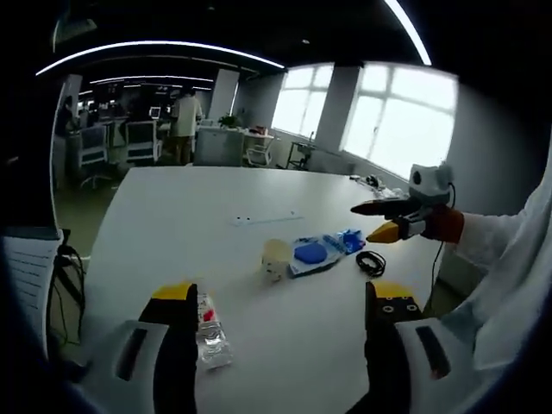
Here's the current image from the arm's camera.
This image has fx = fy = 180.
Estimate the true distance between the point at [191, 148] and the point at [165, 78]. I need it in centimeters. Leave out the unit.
416.4
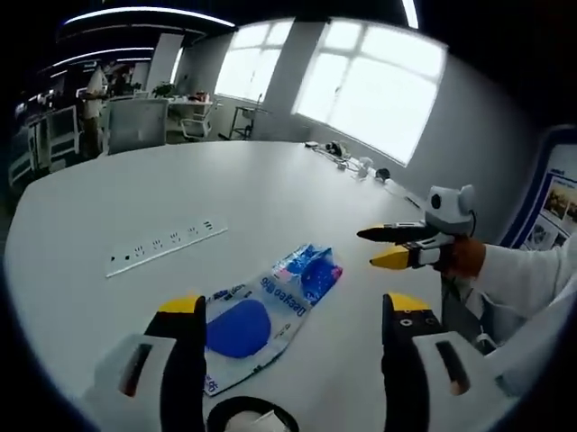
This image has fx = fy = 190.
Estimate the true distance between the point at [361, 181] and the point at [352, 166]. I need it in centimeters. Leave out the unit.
30.7
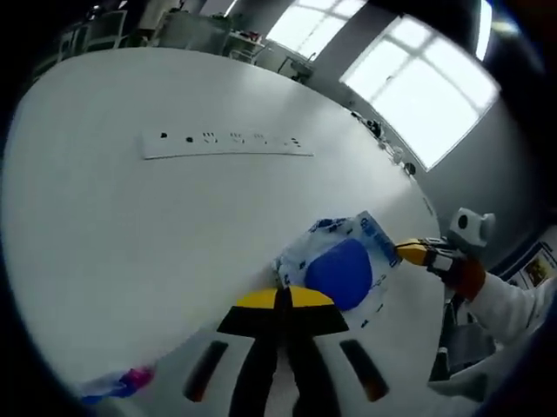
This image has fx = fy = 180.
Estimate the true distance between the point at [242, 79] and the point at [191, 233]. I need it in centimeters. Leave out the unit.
47.5
